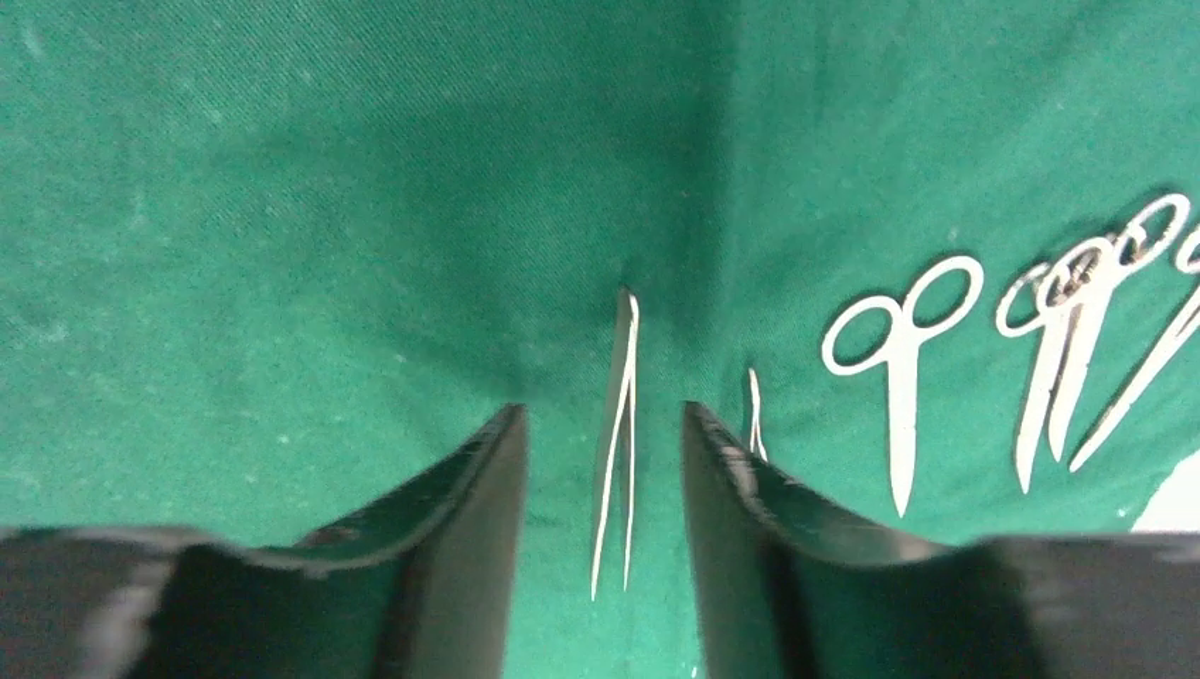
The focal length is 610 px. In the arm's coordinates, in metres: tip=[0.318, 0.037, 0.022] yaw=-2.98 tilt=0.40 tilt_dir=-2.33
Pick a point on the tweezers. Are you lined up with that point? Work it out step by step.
Tweezers: at (623, 374)
Going straight down, the gripper lands at: (586, 386)
Error right in the picture ≈ 0.011 m
Error up in the picture ≈ 0.002 m
Picture right, in the arm's axes = (cos(yaw), sin(yaw)) = (cos(-2.98), sin(-2.98)) = (-0.987, -0.161)
Picture up, in the arm's axes = (-sin(yaw), cos(yaw)) = (0.161, -0.987)
Move = error right × picture right + error up × picture up = 0.011 × (-0.987, -0.161) + 0.002 × (0.161, -0.987) = (-0.011, -0.004) m
Goal = tip + move = (0.318, 0.037) + (-0.011, -0.004) = (0.307, 0.033) m
Length of the move = √((-0.011)² + (-0.004)²) = 0.012 m
Lined up (within 0.02 m)? 0.012 < 0.02, so yes
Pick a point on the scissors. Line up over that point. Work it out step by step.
Scissors: at (897, 352)
Going straight down, the gripper lands at: (586, 386)
Error right in the picture ≈ 0.100 m
Error up in the picture ≈ -0.012 m, after correcting for the viewing angle (in raw pixels, the point is above the landing spot)
Picture right, in the arm's axes = (cos(yaw), sin(yaw)) = (cos(-2.98), sin(-2.98)) = (-0.987, -0.161)
Picture up, in the arm's axes = (-sin(yaw), cos(yaw)) = (0.161, -0.987)
Move = error right × picture right + error up × picture up = 0.100 × (-0.987, -0.161) + (-0.012) × (0.161, -0.987) = (-0.101, -0.004) m
Goal = tip + move = (0.318, 0.037) + (-0.101, -0.004) = (0.217, 0.033) m
Length of the move = √((-0.101)² + (-0.004)²) = 0.101 m
Lined up already (within 0.02 m)? 0.101 ≥ 0.02, so no
